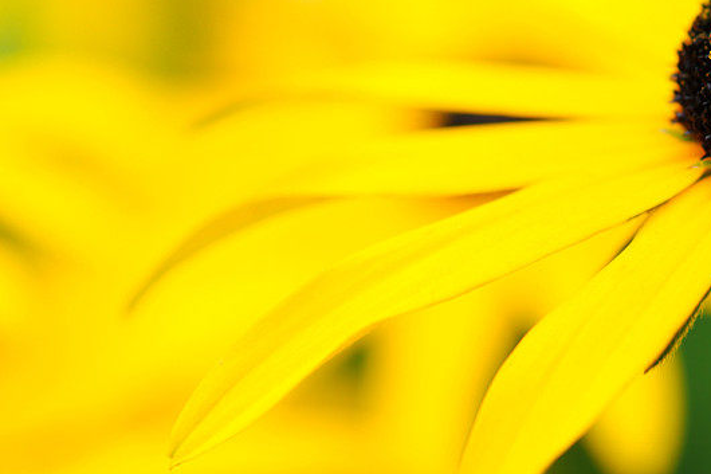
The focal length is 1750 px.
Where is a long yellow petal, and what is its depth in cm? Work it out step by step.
Pixel: (409, 288)
Endpoints: (172, 437), (679, 163)
Apparent size = √((679 − 172)² + (437 − 163)²) = 576 px
Actual size ≈ 3.4 cm
Distance from the camera = focal length × actual size ÷ apparent size = 1750 × 3.4 ÷ 576 = 10.3 cm
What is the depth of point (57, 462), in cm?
14.4
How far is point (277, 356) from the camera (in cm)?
9.9
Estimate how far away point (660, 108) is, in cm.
12.4
